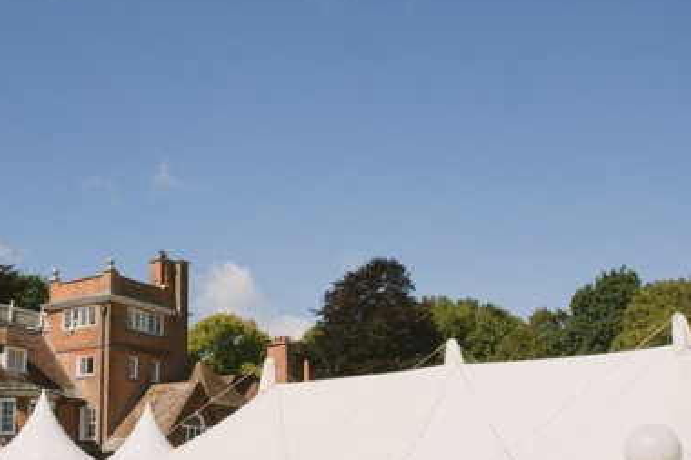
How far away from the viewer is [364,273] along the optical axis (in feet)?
148

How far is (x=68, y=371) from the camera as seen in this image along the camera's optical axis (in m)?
39.6

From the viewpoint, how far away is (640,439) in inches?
478

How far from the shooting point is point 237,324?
5655 centimetres

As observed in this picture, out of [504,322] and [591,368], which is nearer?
[591,368]

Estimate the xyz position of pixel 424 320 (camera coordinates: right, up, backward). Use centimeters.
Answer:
(322, -377, -4381)

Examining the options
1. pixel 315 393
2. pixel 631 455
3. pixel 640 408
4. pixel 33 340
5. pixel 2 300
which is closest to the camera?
pixel 631 455

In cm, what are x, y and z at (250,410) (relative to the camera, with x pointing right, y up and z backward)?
(-194, -365, -2127)

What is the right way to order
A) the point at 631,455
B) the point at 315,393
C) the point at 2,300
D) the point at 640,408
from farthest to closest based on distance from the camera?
the point at 2,300 > the point at 315,393 > the point at 640,408 > the point at 631,455

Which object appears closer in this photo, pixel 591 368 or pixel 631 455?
pixel 631 455

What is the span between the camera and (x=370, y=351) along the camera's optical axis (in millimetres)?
43260

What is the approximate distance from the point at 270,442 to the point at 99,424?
19945 mm

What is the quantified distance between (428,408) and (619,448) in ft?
12.8

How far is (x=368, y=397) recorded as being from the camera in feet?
66.7

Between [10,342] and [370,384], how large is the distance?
21.3 m

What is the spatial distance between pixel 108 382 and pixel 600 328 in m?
23.6

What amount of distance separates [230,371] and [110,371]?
17604 millimetres

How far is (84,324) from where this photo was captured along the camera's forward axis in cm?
3967

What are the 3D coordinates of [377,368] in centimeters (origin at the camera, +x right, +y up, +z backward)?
(125, -560, -4277)

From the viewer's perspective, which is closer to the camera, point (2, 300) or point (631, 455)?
point (631, 455)

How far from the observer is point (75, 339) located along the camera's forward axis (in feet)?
131

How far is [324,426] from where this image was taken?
1982 cm

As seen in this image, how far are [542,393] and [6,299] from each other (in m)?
38.7
